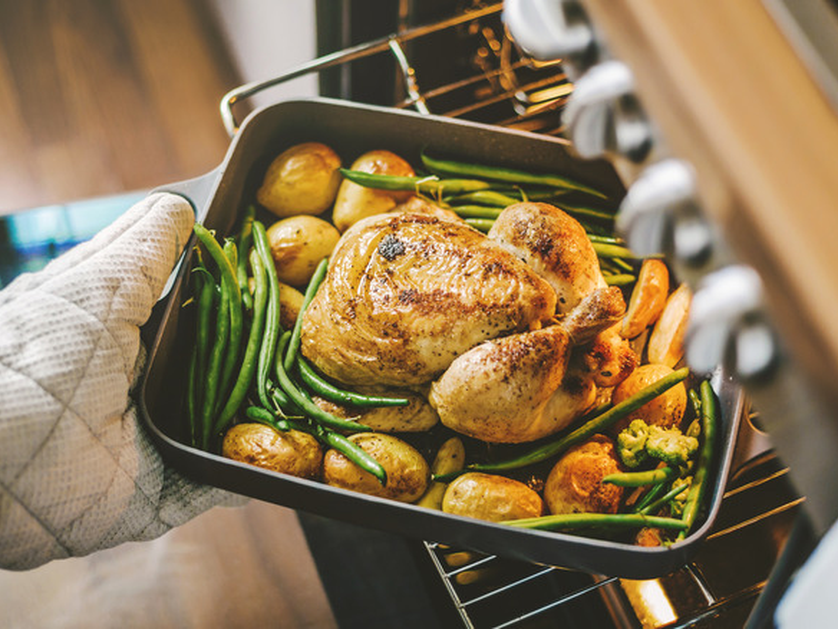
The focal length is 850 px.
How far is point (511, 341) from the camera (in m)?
0.459
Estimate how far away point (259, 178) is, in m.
0.614
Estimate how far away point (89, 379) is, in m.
0.444
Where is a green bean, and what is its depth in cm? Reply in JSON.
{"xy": [583, 428], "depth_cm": 49.7}
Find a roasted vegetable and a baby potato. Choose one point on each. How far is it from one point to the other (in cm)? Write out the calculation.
Roasted vegetable: pixel (491, 499), depth ≈ 47.3 cm
Baby potato: pixel (391, 461), depth ≈ 48.5 cm
Gap in the image plane ≈ 5.9 cm
Depth gap = 48.5 − 47.3 = 1.2 cm
Distance = √(gap in the image plane² + depth gap²) = √(5.9² + 1.2²) = 6.0 cm
